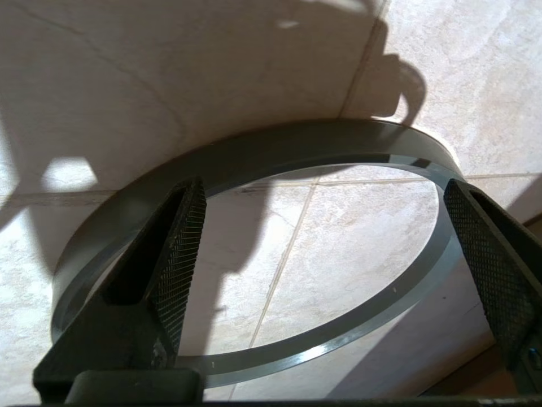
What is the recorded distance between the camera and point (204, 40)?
0.107m

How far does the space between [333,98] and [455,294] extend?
0.308 m

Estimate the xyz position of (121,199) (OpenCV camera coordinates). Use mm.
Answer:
(-55, -2, 139)

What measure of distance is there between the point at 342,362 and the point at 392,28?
0.382m

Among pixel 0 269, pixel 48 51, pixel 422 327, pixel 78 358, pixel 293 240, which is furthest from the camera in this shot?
pixel 422 327

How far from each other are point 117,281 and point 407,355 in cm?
49.0

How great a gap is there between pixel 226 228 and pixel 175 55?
0.086 metres

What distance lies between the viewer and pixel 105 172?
132 mm

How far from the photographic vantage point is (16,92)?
0.104 metres

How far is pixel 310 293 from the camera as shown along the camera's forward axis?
255 mm

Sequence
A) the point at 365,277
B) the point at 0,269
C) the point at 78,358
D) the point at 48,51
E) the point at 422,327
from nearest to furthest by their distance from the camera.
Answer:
1. the point at 78,358
2. the point at 48,51
3. the point at 0,269
4. the point at 365,277
5. the point at 422,327

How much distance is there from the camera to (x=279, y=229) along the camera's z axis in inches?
7.39

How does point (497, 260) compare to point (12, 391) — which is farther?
point (12, 391)

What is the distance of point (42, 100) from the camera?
0.352ft

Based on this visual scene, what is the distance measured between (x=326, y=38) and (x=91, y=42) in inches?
2.68

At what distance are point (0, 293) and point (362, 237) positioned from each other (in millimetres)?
179

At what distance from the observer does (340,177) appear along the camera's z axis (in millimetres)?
171

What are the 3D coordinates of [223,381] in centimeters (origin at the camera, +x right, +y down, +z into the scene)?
(-3.5, 13.4, 27.7)

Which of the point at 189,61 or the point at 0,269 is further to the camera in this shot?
the point at 0,269

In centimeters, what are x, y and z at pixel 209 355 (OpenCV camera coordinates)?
(-4.5, 11.2, 27.1)

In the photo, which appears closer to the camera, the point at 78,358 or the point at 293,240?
the point at 78,358

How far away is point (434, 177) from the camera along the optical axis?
6.49 inches

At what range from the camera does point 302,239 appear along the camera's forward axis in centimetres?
20.0
